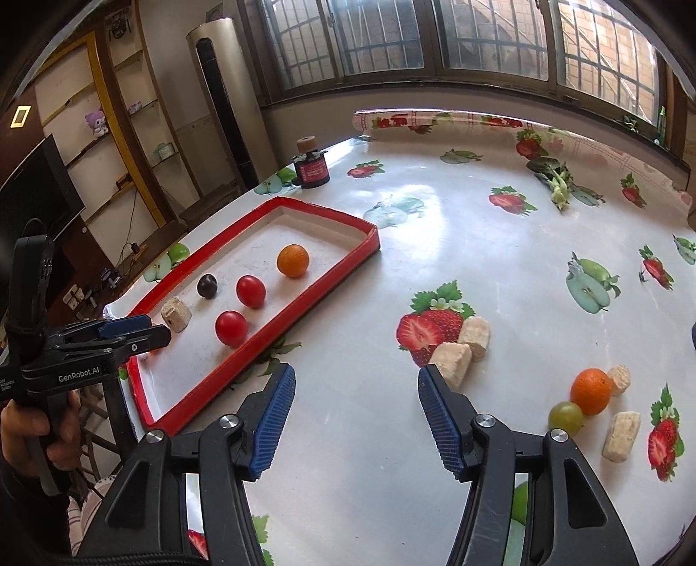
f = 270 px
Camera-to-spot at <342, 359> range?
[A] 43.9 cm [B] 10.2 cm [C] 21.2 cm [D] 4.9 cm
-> C
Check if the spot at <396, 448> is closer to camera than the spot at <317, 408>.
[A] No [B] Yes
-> B
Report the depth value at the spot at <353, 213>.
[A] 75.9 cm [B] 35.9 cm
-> B
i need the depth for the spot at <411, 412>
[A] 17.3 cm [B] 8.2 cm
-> A
